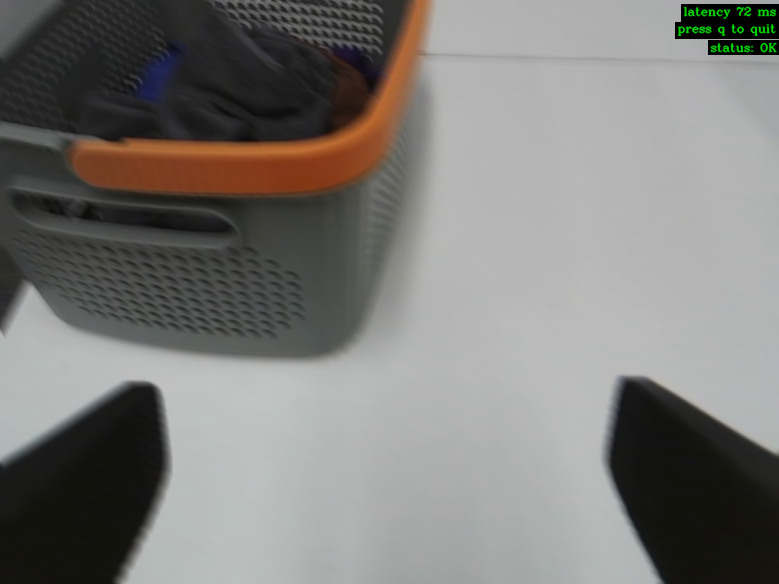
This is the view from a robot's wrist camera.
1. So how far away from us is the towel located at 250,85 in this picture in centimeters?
44.1
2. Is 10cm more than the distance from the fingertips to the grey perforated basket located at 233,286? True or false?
False
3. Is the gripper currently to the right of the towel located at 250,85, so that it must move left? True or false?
True
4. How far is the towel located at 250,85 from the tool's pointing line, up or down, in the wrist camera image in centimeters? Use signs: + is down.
-3.9
